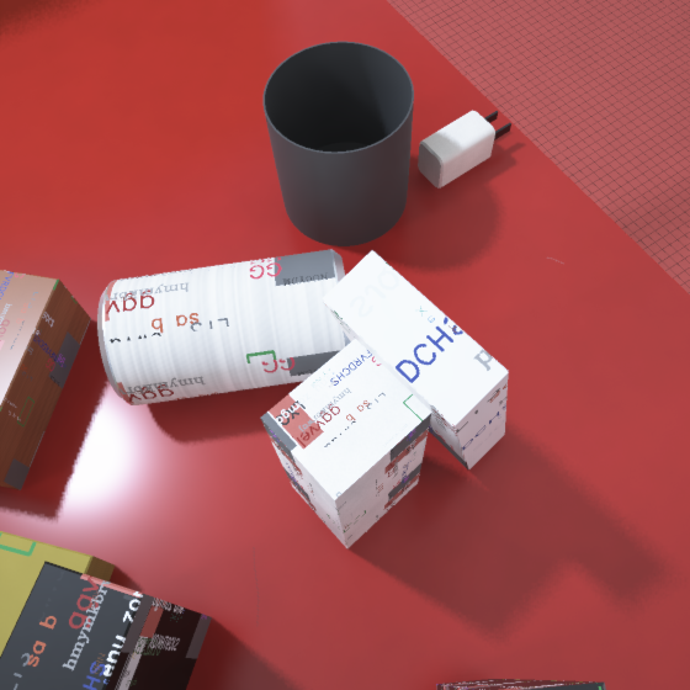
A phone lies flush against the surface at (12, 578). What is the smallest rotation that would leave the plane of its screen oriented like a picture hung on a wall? 90°
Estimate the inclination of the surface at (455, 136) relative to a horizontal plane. 0°
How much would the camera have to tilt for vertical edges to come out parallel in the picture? 64°
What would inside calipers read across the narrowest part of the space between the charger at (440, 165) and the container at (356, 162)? 10 millimetres
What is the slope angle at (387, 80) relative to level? 90°
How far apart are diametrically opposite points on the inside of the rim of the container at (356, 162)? 78 millimetres
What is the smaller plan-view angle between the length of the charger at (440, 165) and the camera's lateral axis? 35°
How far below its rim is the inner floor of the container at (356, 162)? 77 millimetres
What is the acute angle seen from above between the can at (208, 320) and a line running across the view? 8°
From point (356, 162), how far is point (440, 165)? 82 millimetres
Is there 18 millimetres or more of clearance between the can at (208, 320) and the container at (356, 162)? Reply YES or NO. YES
